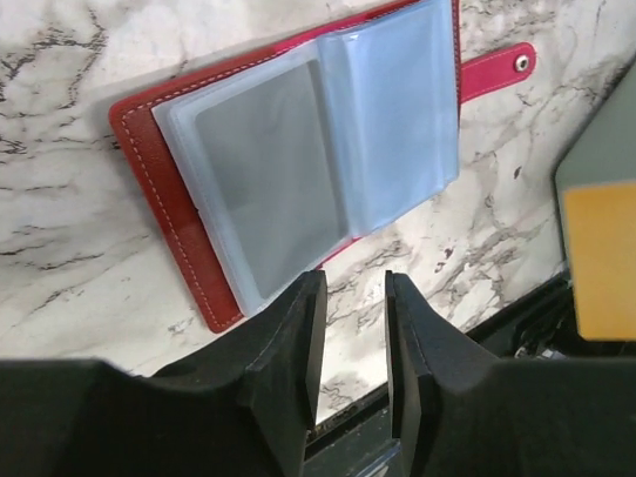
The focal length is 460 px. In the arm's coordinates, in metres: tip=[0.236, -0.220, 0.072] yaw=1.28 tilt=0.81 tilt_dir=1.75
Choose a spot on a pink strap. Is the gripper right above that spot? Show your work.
Pink strap: pixel (495, 71)
Where the gripper would land: (269, 223)
Gap right in the picture ≈ 0.148 m
Gap up in the picture ≈ 0.036 m
Picture right, in the arm's axes = (cos(yaw), sin(yaw)) = (cos(1.28), sin(1.28)) = (0.287, 0.958)
Picture up, in the arm's axes = (-sin(yaw), cos(yaw)) = (-0.958, 0.287)
Move = gap right × picture right + gap up × picture up = 0.148 × (0.287, 0.958) + 0.036 × (-0.958, 0.287) = (0.008, 0.152) m
New position = tip + move = (0.236, -0.220) + (0.008, 0.152) = (0.244, -0.068) m
Distance to move = √(0.008² + 0.152²) = 0.152 m
Lined up (within 0.02 m)? 0.152 ≥ 0.02, so no
